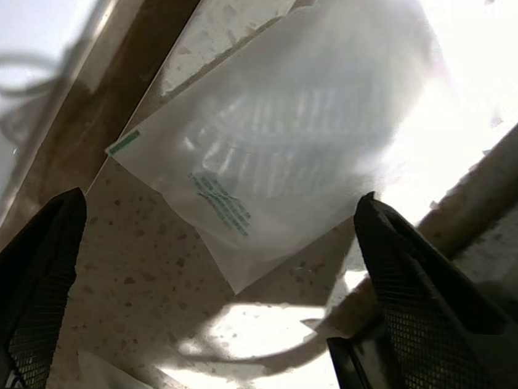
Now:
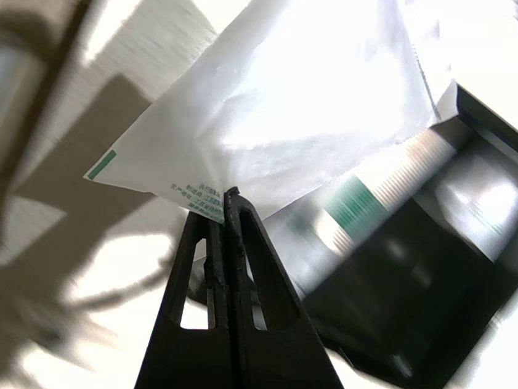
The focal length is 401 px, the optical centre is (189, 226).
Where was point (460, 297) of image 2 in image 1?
out of view
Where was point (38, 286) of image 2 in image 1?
[116, 314]
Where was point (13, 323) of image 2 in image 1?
[75, 355]
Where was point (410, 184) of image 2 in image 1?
out of view
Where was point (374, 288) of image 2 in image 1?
out of view
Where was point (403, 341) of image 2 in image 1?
out of view
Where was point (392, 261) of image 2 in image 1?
out of view
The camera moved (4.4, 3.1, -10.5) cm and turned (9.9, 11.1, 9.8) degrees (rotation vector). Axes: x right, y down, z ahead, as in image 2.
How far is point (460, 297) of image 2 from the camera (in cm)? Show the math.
Match in image 1: out of view, so can't triangulate
Estimated depth ≈ 28.8 cm
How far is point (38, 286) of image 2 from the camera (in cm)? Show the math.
Match in image 1: (116, 314)
Lens distortion: small
With the camera's turn undone = (116, 314) rotated by (-9.9, -11.1, -9.8) degrees = (50, 417)
Parallax in y = 417 − 286 = 131 px
Pixels from centre = 417 − 226 = 191 px
Depth = (focal length × move down − pixels from centre × move ahead) ÷ parallax = (401 × 3.1 − 191 × (-10.5)) ÷ 131 = (1243.1 − (-2005.5)) ÷ 131 = 3248.6 ÷ 131 = 24.8 cm
